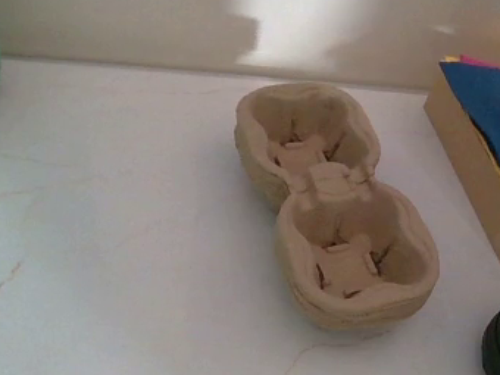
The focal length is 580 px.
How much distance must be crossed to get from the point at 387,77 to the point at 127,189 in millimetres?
320

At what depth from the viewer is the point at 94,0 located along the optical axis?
56.0 centimetres

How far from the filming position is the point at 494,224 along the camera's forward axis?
47.5 centimetres

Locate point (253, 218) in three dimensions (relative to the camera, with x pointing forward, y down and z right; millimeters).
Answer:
(477, 25, 4)

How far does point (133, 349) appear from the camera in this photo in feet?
1.291

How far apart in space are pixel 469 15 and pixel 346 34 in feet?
0.425

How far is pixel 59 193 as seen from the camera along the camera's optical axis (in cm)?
47.3

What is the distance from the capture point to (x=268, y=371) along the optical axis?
39.1cm

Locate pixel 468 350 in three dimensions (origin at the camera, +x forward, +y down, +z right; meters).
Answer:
(0.415, 0.123, 0.164)

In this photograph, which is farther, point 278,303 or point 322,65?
point 322,65

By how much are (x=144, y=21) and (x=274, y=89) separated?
0.572 feet

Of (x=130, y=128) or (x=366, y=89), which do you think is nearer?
(x=130, y=128)

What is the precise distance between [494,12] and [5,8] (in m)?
0.473

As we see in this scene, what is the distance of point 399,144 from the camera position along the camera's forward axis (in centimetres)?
55.6

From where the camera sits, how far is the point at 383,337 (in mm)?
416

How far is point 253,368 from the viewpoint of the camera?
392 mm

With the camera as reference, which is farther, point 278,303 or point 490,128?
point 490,128
